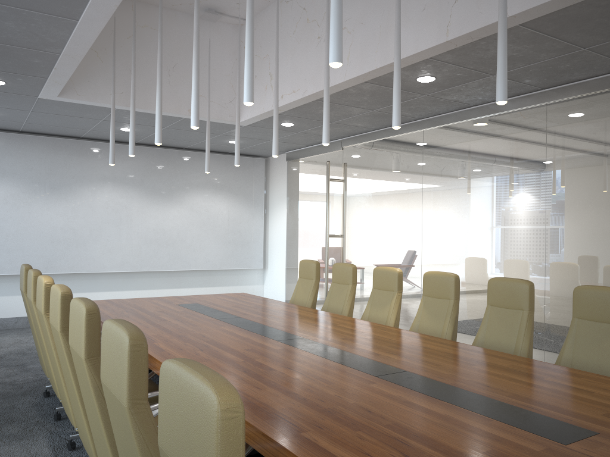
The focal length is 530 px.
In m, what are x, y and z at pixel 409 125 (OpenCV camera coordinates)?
(1.60, -1.59, 8.11)

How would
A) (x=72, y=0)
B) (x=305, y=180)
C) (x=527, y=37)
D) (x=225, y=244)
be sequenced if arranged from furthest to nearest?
(x=225, y=244) > (x=305, y=180) > (x=527, y=37) > (x=72, y=0)

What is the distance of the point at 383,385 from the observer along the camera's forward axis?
3.04m

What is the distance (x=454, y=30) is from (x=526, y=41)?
2.20 feet

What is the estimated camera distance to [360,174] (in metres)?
9.16

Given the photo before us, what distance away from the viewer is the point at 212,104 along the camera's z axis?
316 inches

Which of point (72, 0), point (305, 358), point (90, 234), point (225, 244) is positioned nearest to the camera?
point (305, 358)

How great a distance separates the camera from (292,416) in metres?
2.49

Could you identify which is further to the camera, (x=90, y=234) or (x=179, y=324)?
(x=90, y=234)

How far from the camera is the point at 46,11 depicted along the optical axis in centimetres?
421

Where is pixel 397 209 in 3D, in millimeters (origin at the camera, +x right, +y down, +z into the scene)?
(1455, -297, 8353)

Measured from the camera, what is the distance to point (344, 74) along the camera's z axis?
5963 millimetres

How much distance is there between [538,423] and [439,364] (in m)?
1.11

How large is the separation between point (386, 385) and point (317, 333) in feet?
5.27

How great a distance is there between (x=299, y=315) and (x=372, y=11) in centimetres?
330

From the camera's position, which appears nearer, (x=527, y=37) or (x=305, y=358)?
(x=305, y=358)

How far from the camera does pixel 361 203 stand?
9.10 meters

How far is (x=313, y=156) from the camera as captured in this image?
10403 mm

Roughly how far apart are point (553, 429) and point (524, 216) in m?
4.48

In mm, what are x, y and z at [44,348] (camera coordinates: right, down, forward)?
(-2241, 1035, 4554)

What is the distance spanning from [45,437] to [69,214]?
5.98 meters

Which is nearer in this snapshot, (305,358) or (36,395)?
(305,358)

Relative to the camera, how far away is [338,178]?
9703mm
